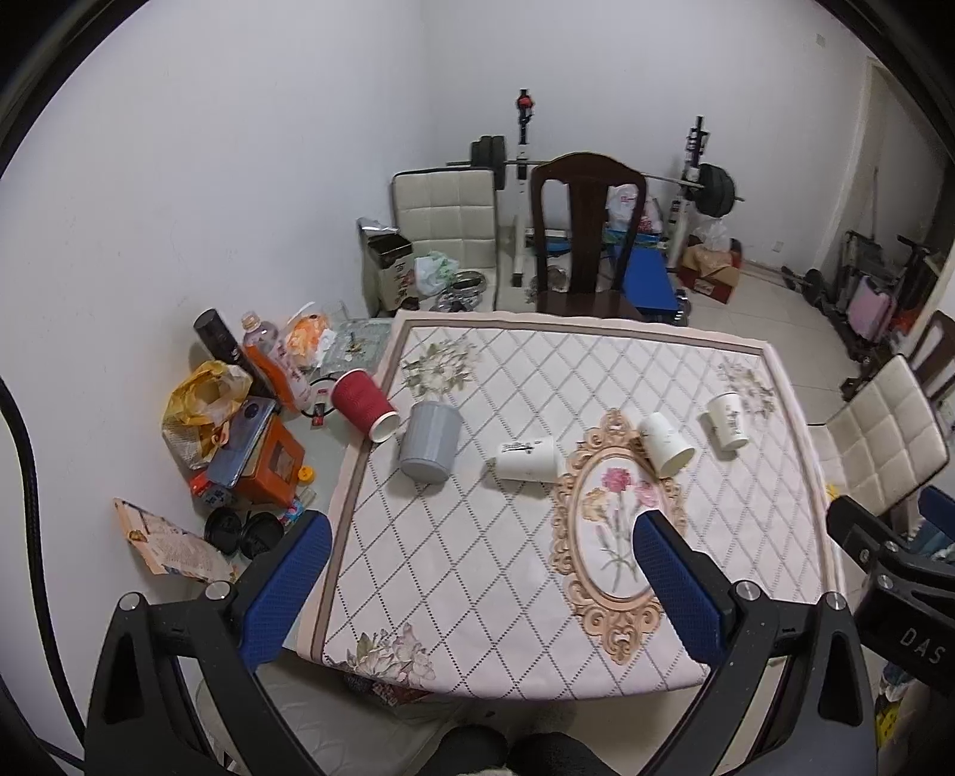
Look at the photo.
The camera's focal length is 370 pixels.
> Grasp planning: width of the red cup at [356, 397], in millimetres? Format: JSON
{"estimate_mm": 70}
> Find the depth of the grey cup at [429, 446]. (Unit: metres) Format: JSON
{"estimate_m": 0.507}
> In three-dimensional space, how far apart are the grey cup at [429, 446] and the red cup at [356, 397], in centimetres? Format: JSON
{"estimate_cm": 15.8}
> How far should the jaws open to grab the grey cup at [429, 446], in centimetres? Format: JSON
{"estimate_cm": 7.8}
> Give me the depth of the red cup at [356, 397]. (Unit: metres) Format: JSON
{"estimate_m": 0.568}
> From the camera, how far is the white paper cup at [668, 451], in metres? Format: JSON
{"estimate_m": 0.485}
